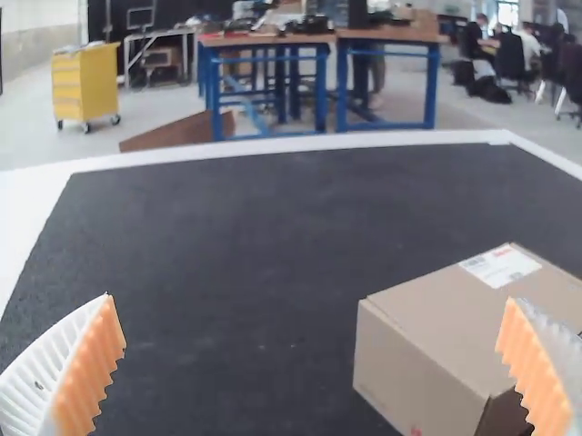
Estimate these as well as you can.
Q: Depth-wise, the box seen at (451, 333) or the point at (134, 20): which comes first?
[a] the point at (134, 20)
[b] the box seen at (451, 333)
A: [b]
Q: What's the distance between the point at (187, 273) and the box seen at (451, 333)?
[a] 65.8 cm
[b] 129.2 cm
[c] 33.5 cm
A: [c]
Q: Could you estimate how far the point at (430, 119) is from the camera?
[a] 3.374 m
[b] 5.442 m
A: [a]
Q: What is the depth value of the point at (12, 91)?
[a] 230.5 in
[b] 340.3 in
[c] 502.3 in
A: [a]
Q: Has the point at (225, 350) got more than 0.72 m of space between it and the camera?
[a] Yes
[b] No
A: [b]
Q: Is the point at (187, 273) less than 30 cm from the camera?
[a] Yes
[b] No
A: [b]
